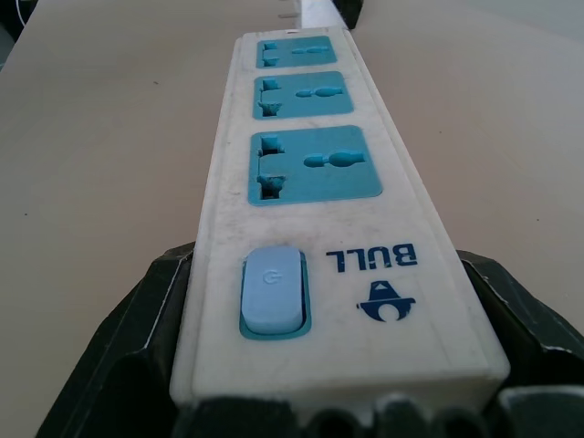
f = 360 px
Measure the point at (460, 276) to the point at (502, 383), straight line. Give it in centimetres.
The real-world distance between the point at (460, 276) and the point at (502, 383) is approximately 1.9 cm.

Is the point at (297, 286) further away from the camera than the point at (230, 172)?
No

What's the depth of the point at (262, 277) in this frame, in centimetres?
From where the picture was taken, the point at (262, 277) is about 6.7 cm away.

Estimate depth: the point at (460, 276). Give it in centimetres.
The depth at the point at (460, 276) is 6.9 cm.

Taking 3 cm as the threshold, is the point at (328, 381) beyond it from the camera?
Yes

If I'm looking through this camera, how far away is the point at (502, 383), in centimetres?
The camera is separated from the point at (502, 383) by 6.1 cm.

